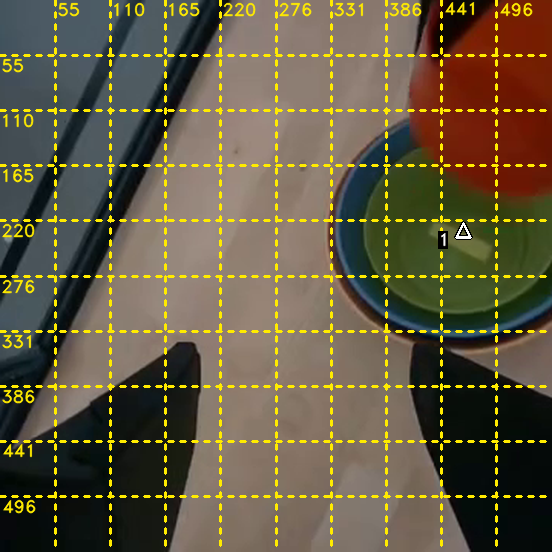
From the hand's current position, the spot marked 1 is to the right.
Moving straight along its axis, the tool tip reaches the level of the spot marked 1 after twenty-five centimetres.
